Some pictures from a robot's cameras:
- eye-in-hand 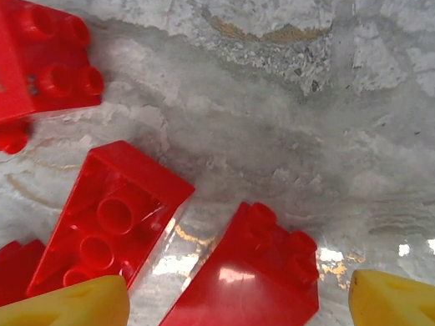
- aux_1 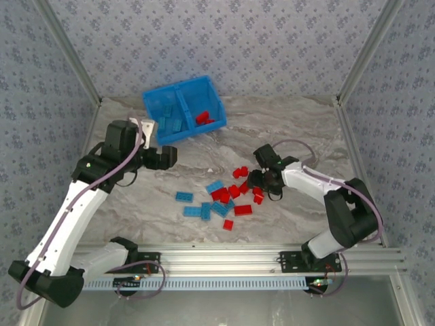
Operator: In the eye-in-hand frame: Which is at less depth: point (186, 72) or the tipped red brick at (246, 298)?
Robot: The tipped red brick at (246, 298).
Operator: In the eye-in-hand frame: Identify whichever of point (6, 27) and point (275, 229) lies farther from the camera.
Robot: Point (275, 229).
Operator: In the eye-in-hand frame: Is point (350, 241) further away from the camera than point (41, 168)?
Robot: No.
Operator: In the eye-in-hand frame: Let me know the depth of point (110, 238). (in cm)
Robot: Around 10.8 centimetres.
